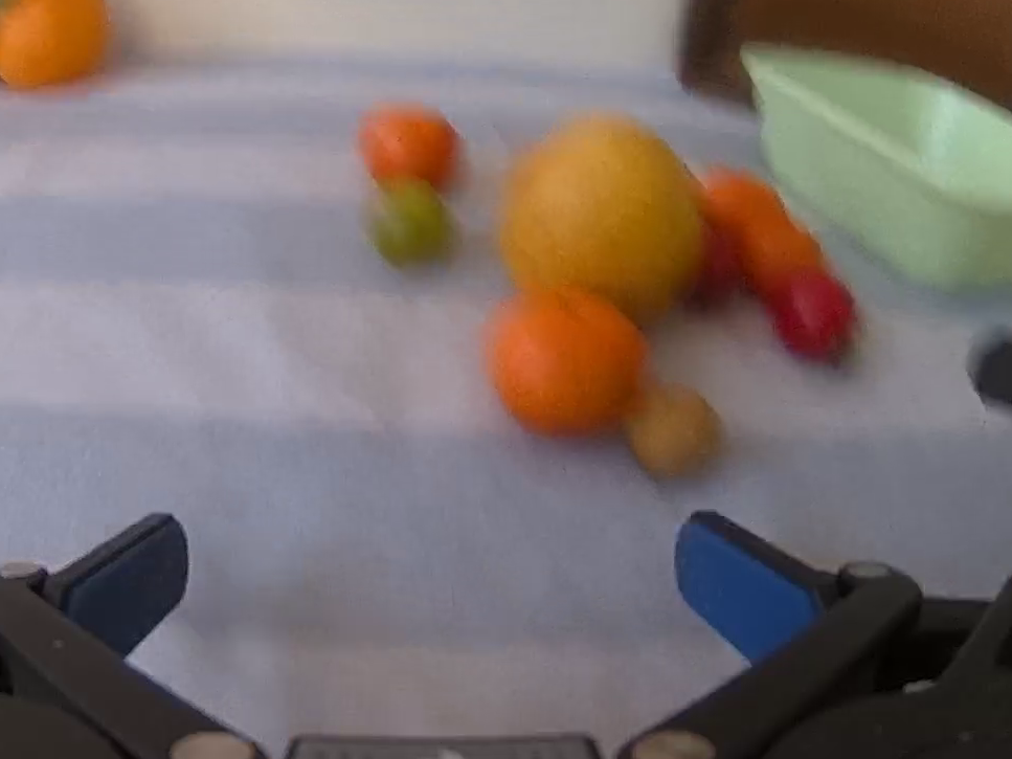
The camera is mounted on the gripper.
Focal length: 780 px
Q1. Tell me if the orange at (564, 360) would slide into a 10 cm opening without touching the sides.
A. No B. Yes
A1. B

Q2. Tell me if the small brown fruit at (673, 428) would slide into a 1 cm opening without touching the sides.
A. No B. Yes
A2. A

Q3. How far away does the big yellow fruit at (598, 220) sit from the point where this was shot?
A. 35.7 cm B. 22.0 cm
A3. B

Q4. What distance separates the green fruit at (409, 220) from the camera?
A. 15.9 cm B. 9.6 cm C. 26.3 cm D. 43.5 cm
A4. C

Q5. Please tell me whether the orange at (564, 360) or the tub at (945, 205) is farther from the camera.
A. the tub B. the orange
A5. A

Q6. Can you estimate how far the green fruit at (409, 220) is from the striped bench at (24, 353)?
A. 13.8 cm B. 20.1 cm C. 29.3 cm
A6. A

